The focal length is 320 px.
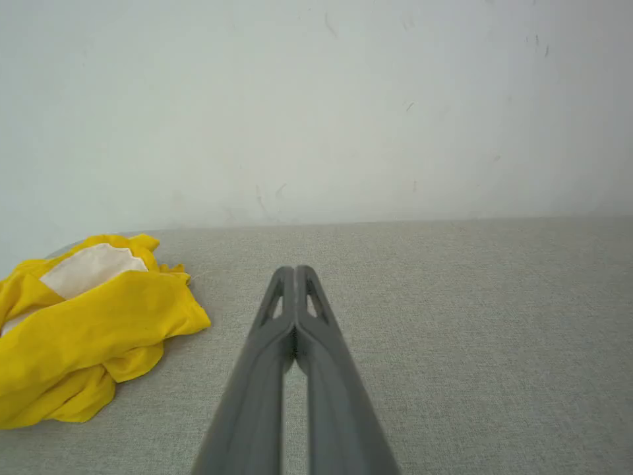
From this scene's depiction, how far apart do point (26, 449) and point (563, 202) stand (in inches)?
29.53

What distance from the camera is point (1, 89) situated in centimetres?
43.8

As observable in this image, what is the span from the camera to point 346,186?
0.546 metres

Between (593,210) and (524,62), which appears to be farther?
(593,210)

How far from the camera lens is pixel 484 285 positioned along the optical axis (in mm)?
314

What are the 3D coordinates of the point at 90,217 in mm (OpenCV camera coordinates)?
(-414, -36, 575)

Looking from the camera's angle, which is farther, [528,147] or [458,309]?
[528,147]

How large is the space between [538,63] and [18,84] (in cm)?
73.9

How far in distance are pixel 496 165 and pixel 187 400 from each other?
53.6 cm

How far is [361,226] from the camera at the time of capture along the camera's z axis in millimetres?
429

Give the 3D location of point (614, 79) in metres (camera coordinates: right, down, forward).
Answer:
(0.425, -0.225, 0.449)

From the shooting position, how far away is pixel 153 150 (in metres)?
0.504

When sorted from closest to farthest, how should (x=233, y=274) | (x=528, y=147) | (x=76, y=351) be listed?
(x=76, y=351) < (x=233, y=274) < (x=528, y=147)

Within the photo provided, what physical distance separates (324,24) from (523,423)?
0.457 meters

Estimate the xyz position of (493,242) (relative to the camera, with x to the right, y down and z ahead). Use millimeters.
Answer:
(205, 6, 382)

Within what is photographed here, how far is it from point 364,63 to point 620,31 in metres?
0.344

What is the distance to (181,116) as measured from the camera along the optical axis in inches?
18.65

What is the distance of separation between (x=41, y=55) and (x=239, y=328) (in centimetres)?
48.0

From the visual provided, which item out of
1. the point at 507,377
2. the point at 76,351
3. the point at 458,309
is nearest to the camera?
the point at 76,351

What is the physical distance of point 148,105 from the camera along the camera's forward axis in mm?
463

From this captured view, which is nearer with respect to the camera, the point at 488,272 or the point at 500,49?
the point at 488,272

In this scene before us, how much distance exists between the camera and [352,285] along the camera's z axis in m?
0.316

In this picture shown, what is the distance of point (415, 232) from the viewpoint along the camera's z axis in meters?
0.406
